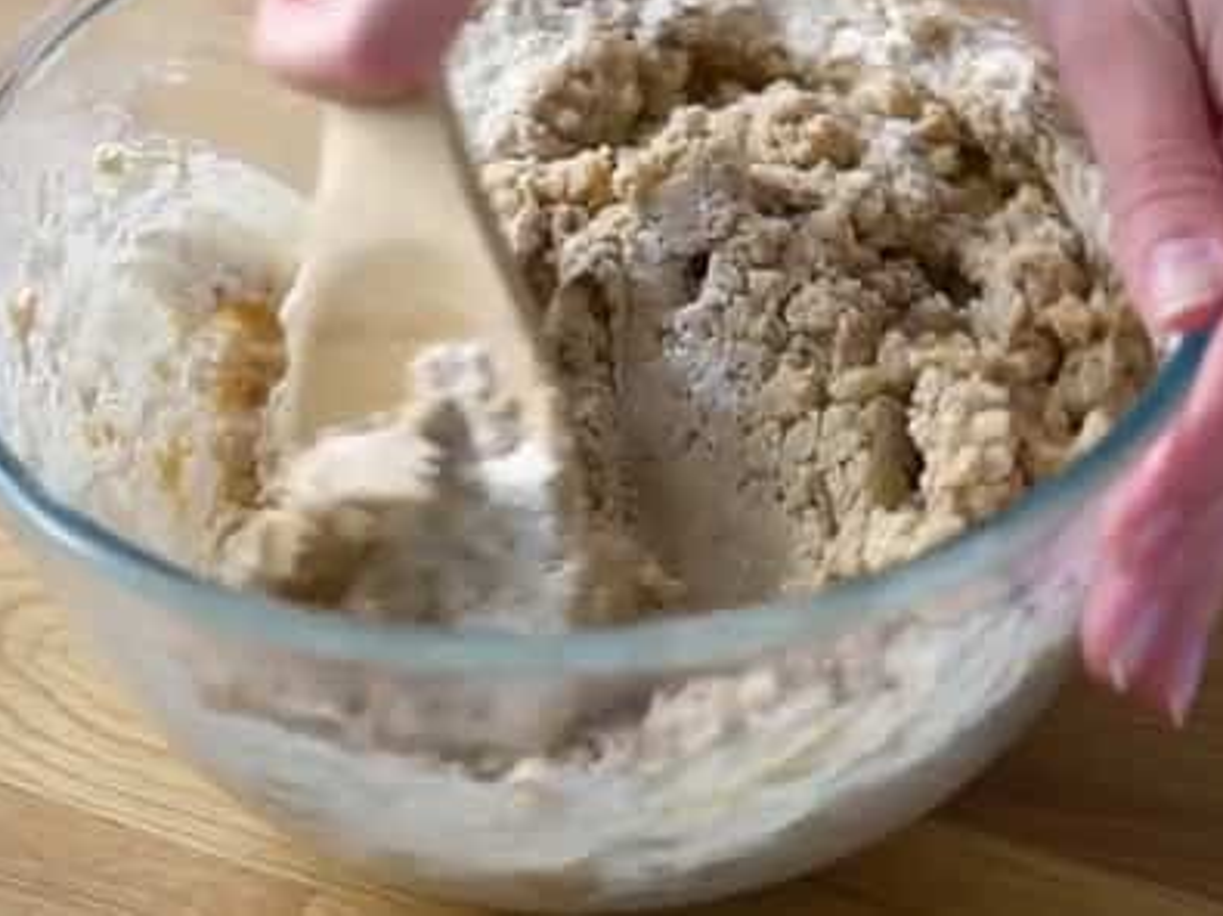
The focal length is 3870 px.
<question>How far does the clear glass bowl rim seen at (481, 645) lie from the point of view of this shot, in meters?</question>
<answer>Maybe 0.671m.</answer>
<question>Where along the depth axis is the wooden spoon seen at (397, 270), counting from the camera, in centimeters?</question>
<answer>Its depth is about 77.1cm.</answer>
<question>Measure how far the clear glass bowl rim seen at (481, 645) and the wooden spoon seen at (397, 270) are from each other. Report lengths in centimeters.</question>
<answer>It's about 12.1cm.</answer>
